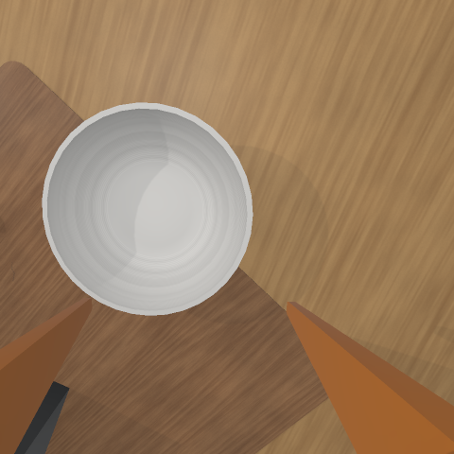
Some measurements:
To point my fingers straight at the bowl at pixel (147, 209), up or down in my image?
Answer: up
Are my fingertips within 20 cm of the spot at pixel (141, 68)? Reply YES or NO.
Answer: YES.
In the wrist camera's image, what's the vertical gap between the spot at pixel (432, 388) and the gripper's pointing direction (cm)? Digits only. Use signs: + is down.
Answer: 9.3
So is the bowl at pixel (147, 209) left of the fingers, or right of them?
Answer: left
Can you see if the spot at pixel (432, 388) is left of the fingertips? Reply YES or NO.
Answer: NO.
